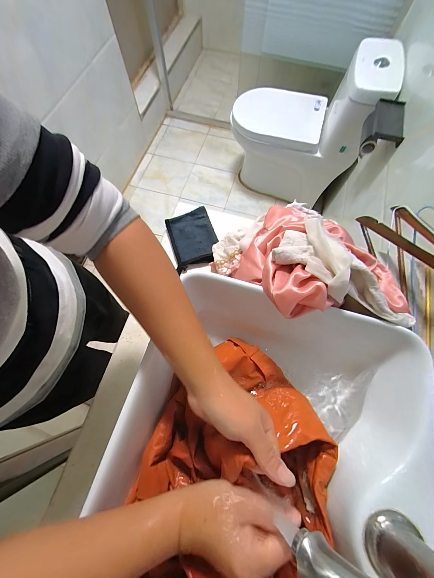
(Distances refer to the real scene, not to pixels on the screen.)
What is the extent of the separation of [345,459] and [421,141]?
0.944m

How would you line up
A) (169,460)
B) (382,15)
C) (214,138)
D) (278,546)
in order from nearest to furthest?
(278,546)
(169,460)
(382,15)
(214,138)

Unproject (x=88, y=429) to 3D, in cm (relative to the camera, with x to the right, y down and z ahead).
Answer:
(-22.1, 24.1, 39.1)

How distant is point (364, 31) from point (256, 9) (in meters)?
0.585

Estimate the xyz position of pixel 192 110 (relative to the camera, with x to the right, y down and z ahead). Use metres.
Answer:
(-0.176, -1.292, 1.656)

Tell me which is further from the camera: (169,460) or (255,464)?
(169,460)

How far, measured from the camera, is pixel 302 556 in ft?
0.547

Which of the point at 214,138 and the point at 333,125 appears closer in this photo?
the point at 333,125

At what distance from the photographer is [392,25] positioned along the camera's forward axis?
1.070 m

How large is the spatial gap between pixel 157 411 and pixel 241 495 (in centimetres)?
15.4

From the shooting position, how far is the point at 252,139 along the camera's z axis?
1113mm

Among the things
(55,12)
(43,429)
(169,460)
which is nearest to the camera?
(169,460)

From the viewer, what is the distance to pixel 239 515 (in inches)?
8.24

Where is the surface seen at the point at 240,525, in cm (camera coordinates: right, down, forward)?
(2.0, 21.1, 20.5)

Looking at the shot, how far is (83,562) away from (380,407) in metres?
0.370

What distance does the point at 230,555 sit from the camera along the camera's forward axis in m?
0.192

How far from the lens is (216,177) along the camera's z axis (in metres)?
1.497

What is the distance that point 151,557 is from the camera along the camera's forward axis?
200 mm

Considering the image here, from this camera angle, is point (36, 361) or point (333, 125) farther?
point (333, 125)

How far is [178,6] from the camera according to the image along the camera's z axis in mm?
1315

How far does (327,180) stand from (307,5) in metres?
0.836

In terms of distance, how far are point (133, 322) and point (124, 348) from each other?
49 mm

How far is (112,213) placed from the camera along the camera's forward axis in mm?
225
